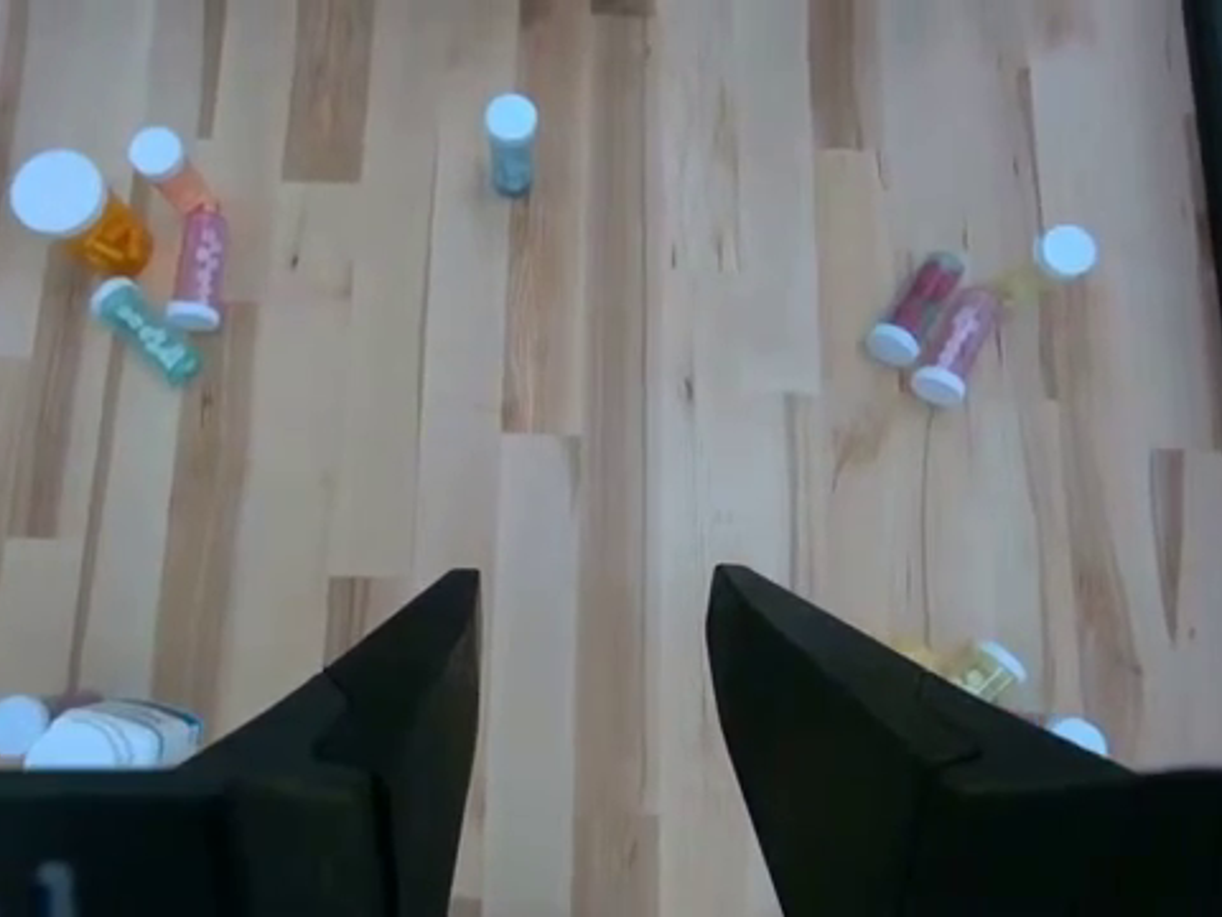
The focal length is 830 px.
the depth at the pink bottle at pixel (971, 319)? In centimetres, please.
About 45.4 cm
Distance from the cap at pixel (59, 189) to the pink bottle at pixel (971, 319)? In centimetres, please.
About 48.5 cm
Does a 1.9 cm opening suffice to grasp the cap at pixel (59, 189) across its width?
No
